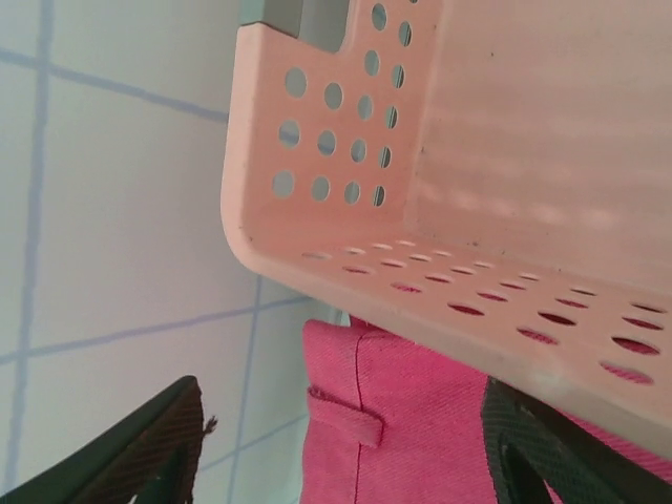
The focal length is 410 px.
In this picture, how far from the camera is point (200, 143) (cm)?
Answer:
16.6
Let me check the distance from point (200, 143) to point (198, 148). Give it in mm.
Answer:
2
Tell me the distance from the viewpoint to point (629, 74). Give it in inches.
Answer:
4.8
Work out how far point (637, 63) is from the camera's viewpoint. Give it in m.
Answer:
0.122
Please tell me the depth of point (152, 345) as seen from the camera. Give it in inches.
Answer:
6.9
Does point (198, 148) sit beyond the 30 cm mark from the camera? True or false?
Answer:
false
